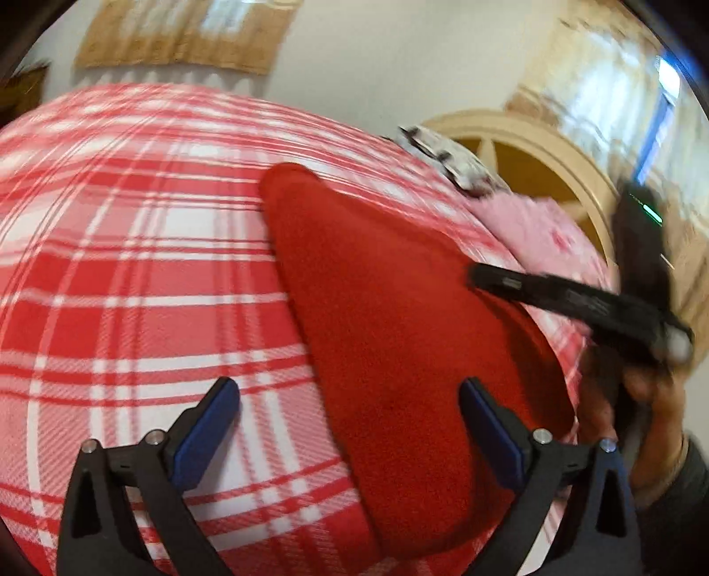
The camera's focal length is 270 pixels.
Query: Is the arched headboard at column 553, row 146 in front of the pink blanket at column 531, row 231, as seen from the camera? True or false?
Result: False.
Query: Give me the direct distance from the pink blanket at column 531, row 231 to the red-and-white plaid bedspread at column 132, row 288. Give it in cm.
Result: Just about 74.0 cm.
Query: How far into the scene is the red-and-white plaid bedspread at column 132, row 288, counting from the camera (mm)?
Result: It's roughly 108 mm from the lens.
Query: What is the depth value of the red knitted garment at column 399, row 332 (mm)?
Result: About 117 mm.
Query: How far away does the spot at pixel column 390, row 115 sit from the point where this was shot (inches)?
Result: Estimated at 63.7 in.
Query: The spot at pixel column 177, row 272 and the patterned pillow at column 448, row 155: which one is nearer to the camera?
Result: That's the spot at pixel column 177, row 272.
